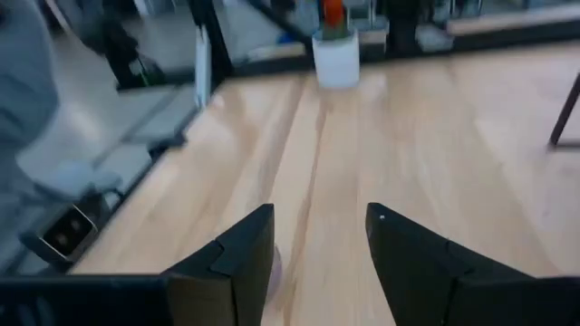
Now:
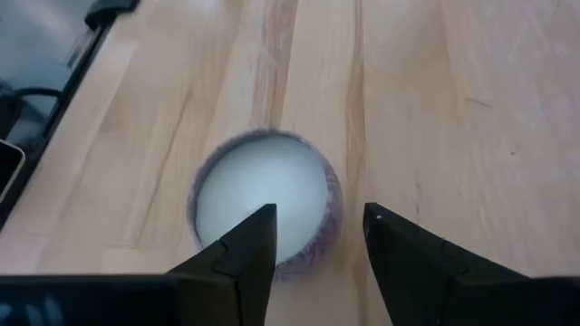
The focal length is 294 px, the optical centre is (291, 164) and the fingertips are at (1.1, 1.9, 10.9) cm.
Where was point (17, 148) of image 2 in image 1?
[91, 222]
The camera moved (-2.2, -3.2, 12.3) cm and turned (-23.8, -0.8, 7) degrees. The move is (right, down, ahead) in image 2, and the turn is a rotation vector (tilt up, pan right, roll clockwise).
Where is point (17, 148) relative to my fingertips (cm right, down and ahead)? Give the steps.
In image 1: (91, 222)
Lens distortion: small
Without the rotation = (91, 222) rotated by (23.8, 0.8, -7) degrees = (100, 122)
Parallax in x = 100 − 17 = 83 px
Pixels from centre = 100 − 291 = -191 px
Depth = (focal length × move right − pixels from centre × move ahead) / parallax = (294 × (-2.2) − (-191) × 12.3) / 83 = (-646.8 − (-2349.3)) / 83 = 1702.5 / 83 = 20.5 cm
Right of the camera ≈ -19.3 cm
Down from the camera ≈ -1.1 cm
Offset = (right, down, depth) − fingertips = (-19.3, -1.1, 20.5) − (1.1, 1.9, 10.9) = (-20.4, -3.0, 9.6) cm
Between the fingers? no
